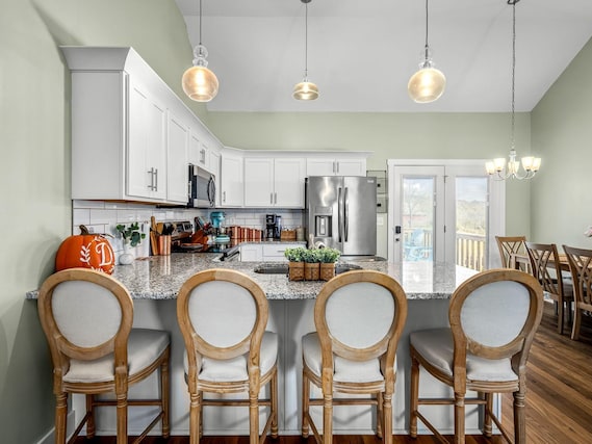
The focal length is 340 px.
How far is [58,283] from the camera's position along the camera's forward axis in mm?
1429

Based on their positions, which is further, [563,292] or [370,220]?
[370,220]

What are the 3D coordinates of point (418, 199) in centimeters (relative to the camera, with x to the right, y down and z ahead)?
(183, -34, 511)

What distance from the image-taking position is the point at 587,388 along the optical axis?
7.99 ft

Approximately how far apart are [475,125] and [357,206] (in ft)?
7.52

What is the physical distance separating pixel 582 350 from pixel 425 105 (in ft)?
11.4

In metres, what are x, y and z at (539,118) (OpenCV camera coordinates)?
(3.50, -1.50, 4.90)

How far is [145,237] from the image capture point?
290 centimetres

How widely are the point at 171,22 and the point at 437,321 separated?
3.74 m

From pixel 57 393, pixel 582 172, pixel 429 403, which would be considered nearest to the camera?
pixel 57 393

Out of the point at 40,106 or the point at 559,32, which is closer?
the point at 40,106

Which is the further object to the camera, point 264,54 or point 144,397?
point 264,54

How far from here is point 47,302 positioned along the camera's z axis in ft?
4.72

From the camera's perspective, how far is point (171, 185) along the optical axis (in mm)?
2673

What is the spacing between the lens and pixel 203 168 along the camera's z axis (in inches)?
143

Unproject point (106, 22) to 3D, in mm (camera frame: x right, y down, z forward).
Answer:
(-1281, -1353, 2343)

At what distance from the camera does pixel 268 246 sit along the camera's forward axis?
4461 millimetres

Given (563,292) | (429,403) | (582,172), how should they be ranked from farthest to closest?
(582,172) → (563,292) → (429,403)

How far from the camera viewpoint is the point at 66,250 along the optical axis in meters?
1.84

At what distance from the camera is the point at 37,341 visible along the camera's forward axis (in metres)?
1.76

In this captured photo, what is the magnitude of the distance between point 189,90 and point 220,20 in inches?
94.8

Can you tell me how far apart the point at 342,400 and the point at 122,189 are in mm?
1651

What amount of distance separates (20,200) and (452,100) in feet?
16.6
